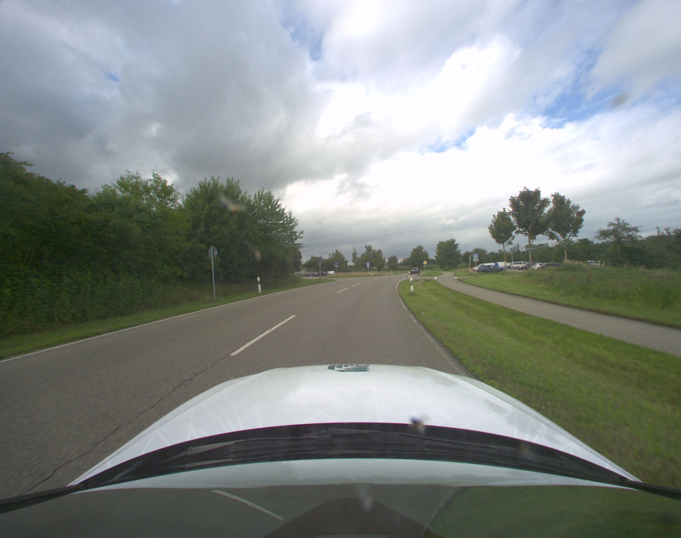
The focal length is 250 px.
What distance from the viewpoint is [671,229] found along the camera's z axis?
3469 cm

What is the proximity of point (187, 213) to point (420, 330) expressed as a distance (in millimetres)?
17186

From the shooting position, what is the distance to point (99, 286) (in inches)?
353

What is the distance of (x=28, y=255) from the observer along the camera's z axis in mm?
8962

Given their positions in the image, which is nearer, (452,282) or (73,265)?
(73,265)

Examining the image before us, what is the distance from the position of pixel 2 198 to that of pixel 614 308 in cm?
1861

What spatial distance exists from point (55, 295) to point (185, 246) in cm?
770

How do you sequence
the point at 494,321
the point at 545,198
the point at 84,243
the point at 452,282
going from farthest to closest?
1. the point at 452,282
2. the point at 545,198
3. the point at 84,243
4. the point at 494,321

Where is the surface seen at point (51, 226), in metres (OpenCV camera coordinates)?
(-8.49, -1.19, 7.37)

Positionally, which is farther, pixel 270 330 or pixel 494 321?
pixel 494 321

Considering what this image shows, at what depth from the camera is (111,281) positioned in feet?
32.8

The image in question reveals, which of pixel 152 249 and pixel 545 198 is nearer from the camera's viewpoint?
pixel 152 249

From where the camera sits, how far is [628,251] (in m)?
27.0

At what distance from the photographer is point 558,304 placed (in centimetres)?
1079

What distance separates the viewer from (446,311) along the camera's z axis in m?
8.92

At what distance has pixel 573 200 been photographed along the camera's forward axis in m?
24.3

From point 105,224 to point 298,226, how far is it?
53.7 ft

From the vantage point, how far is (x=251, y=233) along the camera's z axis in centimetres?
1955

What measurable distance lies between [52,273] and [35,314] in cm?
241

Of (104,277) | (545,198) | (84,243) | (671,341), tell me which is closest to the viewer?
(671,341)

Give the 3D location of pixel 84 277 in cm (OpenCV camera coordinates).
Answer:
(-925, 34, 905)

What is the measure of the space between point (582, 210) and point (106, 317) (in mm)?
34445

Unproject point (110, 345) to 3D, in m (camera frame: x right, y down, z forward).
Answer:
(-4.81, 1.58, 5.21)
